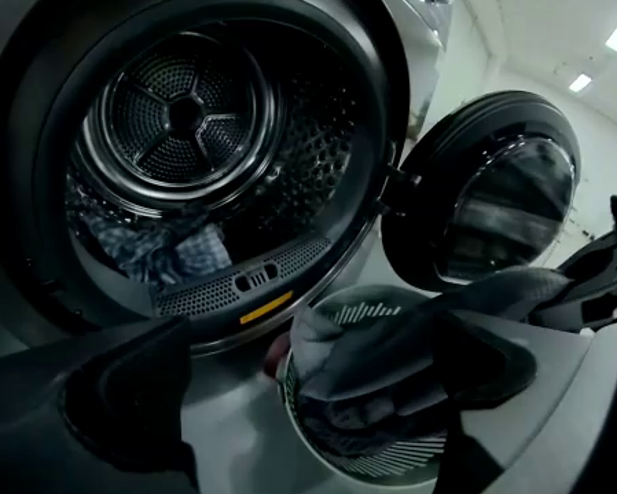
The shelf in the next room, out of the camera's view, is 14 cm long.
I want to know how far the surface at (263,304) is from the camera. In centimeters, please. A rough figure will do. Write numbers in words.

Thirty-four centimetres.

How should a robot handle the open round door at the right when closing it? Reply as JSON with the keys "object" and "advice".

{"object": "open round door", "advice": "Push it gently around its hinge, and make sure no fabric is caught in the opening before it shuts."}

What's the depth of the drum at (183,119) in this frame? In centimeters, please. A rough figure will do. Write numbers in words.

Forty-four centimetres.

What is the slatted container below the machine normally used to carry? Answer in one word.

Laundry

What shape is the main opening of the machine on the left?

Round

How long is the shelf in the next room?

14 cm

